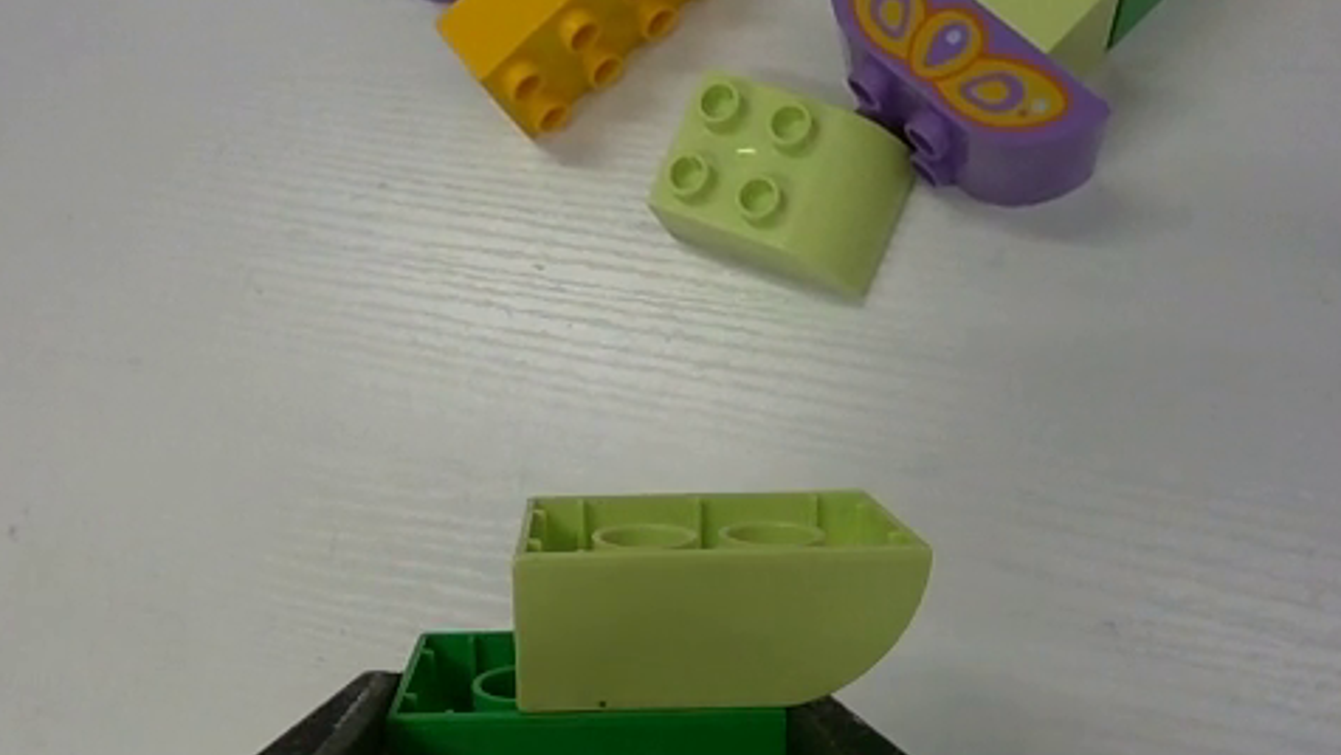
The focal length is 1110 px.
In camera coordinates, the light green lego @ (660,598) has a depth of 5.0 in.
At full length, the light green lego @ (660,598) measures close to 1.8 in.
